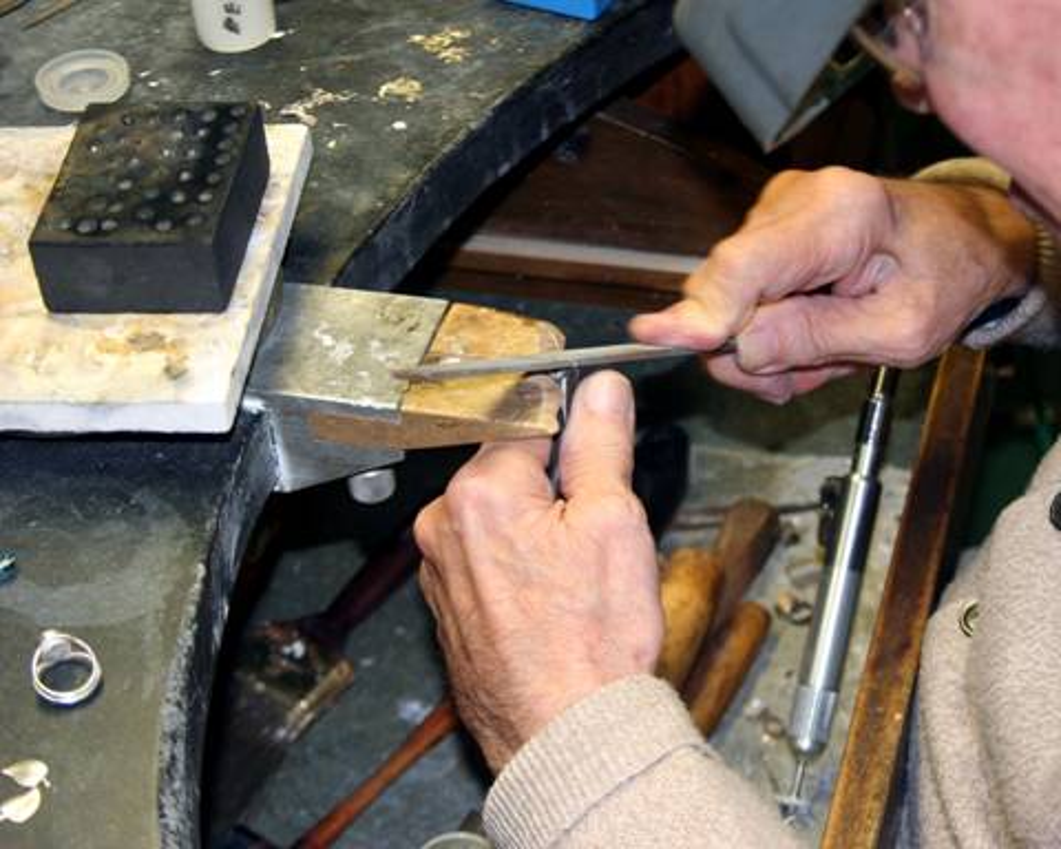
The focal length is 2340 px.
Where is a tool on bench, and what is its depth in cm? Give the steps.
Location: (838, 584)
Edges: (790, 810), (887, 368)
Span in the image = √((887 - 790)² + (810 - 368)²) = 453 px
Actual span ≈ 19.9 cm
Depth = focal length · actual span / span in the image = 2340 · 19.9 / 453 = 102.8 cm
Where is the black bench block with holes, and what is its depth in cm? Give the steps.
Location: (151, 208)
Edges: (45, 299), (259, 118)
Span in the image = √((259 - 45)² + (299 - 118)²) = 280 px
Actual span ≈ 9.4 cm
Depth = focal length · actual span / span in the image = 2340 · 9.4 / 280 = 78.6 cm
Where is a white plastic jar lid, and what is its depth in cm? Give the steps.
Location: (82, 80)
Edges: (38, 87), (127, 71)
Span in the image = √((127 - 38)² + (87 - 71)²) = 90 px
Actual span ≈ 3.6 cm
Depth = focal length · actual span / span in the image = 2340 · 3.6 / 90 = 93.6 cm
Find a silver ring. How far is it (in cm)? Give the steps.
Location: (65, 655)
Edges: (45, 631), (82, 699)
Span in the image = √((82 - 45)² + (699 - 631)²) = 77 px
Actual span ≈ 2.5 cm
Depth = focal length · actual span / span in the image = 2340 · 2.5 / 77 = 76.0 cm
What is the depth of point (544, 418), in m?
0.806
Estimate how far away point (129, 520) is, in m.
0.778
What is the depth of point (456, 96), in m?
0.940
